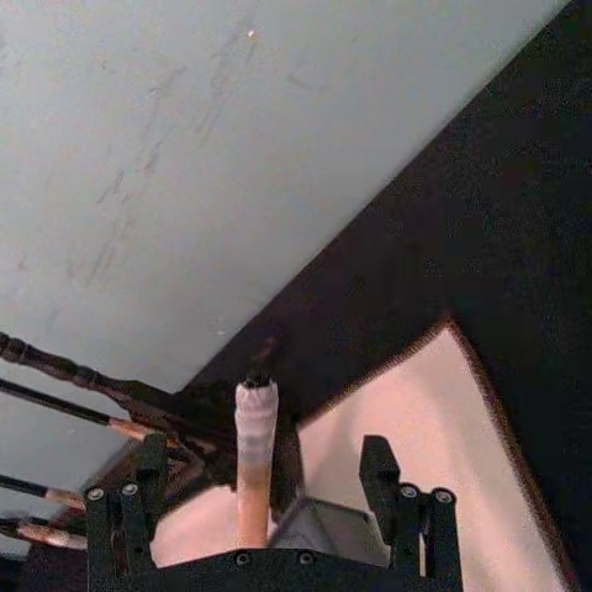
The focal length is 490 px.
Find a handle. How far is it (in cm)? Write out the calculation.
Position in the image: (254, 445)
Edges: (237, 463), (271, 463)
Apparent span = 271 - 237 = 34 px
True span ≈ 1.3 cm
Depth = focal length × true span / apparent span = 490 × 1.3 / 34 = 18.7 cm
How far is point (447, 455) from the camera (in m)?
0.245
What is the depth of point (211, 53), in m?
0.324
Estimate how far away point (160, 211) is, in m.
0.412
